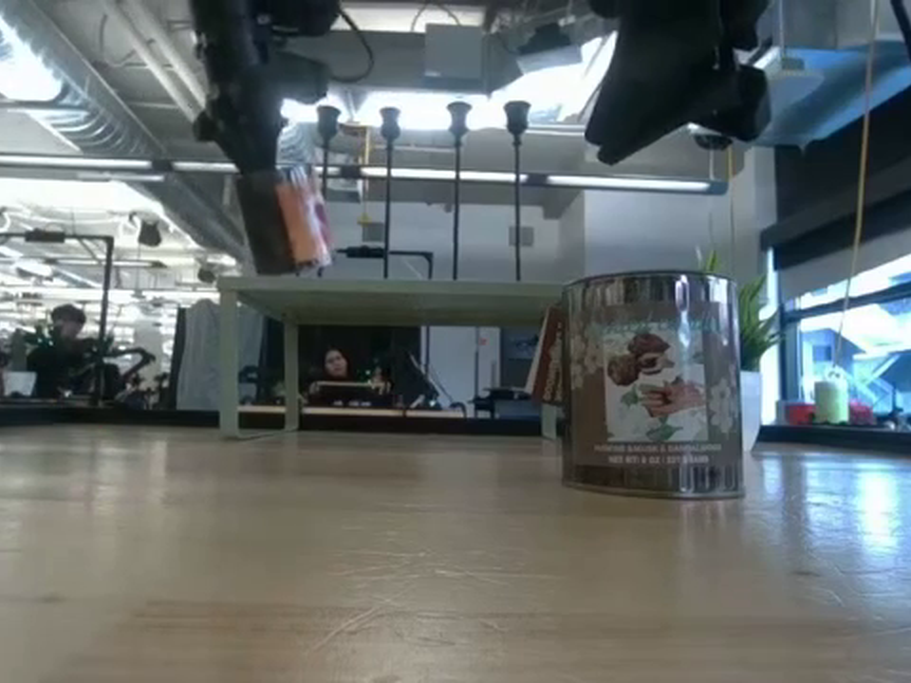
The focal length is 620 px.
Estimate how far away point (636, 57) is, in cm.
31.0
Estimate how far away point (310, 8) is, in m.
0.58
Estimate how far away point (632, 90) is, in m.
0.31
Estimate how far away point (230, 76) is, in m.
0.54
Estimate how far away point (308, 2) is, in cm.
57.1
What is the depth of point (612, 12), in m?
0.38
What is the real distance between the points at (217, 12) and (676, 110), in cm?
39.9
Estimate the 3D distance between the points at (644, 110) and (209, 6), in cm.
38.9
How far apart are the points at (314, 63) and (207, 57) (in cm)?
9.4
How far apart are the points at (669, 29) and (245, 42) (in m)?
0.38
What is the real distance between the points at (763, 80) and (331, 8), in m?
0.40
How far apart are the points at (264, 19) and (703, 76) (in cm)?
42.5
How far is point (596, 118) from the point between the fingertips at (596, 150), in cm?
1.9
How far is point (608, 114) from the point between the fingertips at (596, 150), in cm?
2.2
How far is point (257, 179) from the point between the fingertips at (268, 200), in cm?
2.4
